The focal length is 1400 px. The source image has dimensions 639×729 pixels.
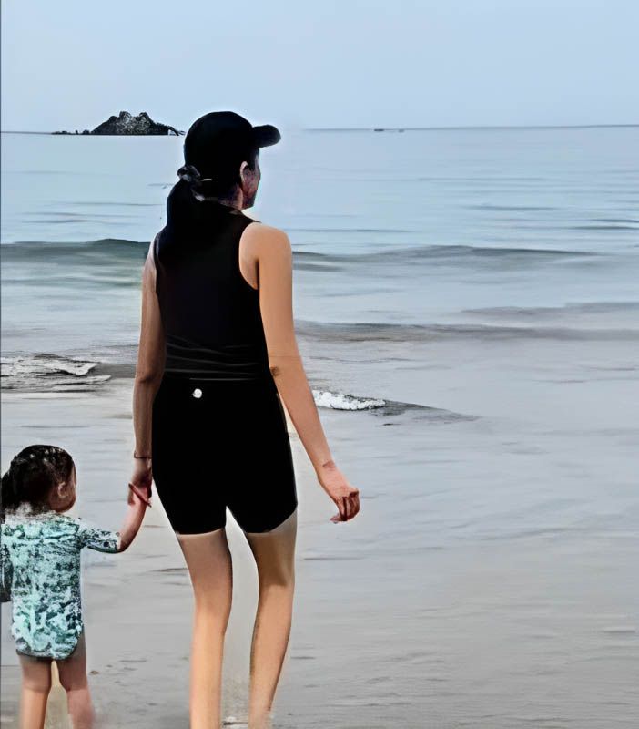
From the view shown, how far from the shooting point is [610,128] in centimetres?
389

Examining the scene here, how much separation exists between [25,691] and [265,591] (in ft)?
1.80

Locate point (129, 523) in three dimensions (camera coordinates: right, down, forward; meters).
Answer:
(-0.42, 0.35, 3.08)

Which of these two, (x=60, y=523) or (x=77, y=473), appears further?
(x=77, y=473)

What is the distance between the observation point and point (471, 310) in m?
4.55

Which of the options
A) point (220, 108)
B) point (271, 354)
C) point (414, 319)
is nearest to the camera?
point (271, 354)

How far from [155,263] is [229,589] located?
2.35ft

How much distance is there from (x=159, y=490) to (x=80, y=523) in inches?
7.0

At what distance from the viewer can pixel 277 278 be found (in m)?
2.86

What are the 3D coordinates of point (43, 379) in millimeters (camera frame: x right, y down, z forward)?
(-756, 41, 3842)

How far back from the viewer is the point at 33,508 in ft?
9.48

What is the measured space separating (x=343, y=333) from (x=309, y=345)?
0.11 metres

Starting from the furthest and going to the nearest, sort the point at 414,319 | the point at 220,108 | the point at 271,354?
the point at 414,319
the point at 220,108
the point at 271,354

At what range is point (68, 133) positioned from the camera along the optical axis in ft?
12.1

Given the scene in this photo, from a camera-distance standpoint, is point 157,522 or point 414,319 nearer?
point 157,522

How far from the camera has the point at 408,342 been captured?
169 inches

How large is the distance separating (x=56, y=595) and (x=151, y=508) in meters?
0.65

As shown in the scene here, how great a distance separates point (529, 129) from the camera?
398 cm

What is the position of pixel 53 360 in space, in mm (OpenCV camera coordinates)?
(-737, -11, 3889)

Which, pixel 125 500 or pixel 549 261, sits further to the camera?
pixel 549 261

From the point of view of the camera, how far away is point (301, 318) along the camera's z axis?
3932 millimetres

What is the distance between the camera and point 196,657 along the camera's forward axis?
120 inches

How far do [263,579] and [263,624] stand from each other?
4.5 inches
